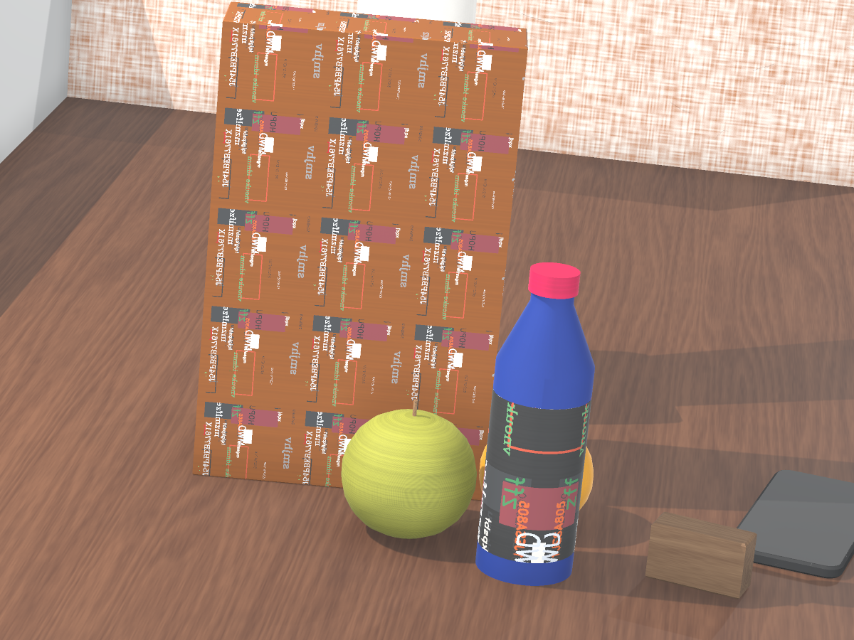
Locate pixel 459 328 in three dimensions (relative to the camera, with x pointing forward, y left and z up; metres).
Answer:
(1.829, -0.021, -0.005)

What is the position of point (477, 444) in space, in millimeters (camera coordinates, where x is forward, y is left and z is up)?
(1854, -33, -80)

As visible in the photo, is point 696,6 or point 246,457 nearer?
point 246,457

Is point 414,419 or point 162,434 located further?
point 162,434

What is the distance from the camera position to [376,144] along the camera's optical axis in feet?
5.881

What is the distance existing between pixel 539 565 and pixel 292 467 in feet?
0.669

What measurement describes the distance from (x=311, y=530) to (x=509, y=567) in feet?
0.439

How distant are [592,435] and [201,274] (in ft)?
1.348

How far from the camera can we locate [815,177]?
268.9 centimetres

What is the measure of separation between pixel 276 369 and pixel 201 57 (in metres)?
0.931

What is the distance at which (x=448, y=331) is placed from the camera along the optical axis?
183.0 centimetres

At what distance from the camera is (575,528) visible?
1.754 meters

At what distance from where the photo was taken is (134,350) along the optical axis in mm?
2084

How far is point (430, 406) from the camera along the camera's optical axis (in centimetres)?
184.7

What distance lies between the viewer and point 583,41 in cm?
267.5

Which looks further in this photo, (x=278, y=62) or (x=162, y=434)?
(x=162, y=434)

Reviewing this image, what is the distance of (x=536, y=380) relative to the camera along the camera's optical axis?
1.703 meters
